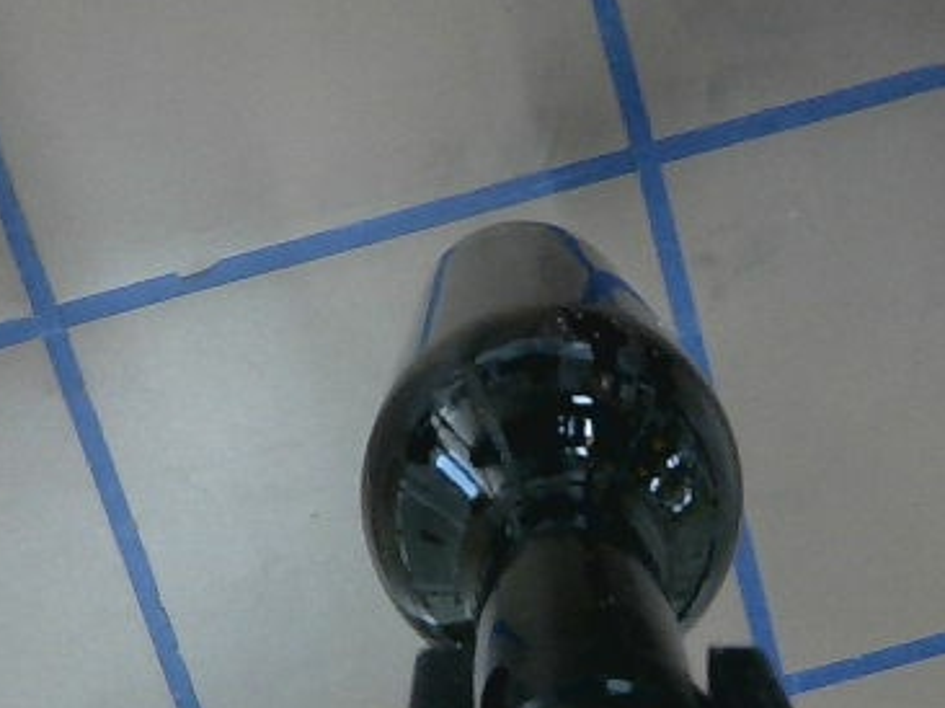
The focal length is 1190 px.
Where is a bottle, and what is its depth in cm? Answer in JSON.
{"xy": [551, 463], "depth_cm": 19.9}
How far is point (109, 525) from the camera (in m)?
0.488
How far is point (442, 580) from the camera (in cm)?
20.9
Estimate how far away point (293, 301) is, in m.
0.472
